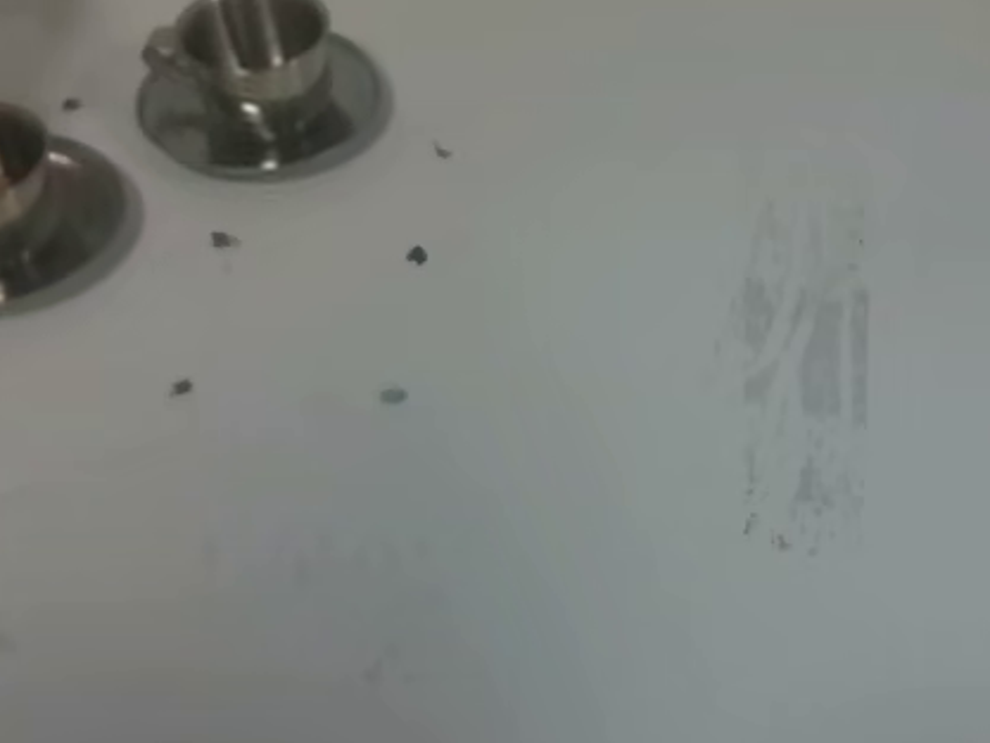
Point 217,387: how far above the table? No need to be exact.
It's 0 mm up.

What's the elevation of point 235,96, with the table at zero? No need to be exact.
It's 26 mm up.

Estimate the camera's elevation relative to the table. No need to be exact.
The camera is at 353 mm.

